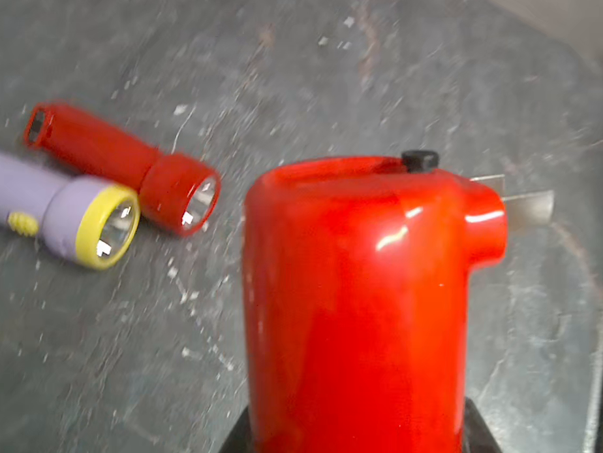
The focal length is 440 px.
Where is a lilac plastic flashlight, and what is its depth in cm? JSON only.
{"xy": [78, 212], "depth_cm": 24.3}
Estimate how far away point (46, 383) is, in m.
0.23
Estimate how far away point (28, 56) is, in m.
0.34
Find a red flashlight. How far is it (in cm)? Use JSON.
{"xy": [173, 182], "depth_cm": 27.2}
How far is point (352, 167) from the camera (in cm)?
7.6
